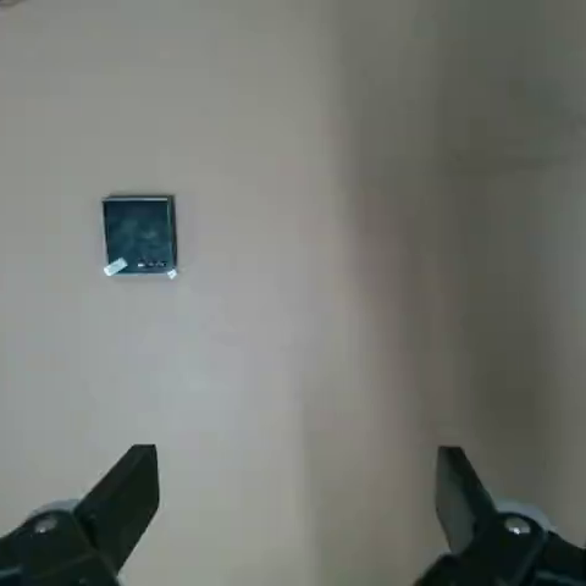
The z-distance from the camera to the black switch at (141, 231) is 52 centimetres.
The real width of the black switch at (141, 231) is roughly 8 centimetres.
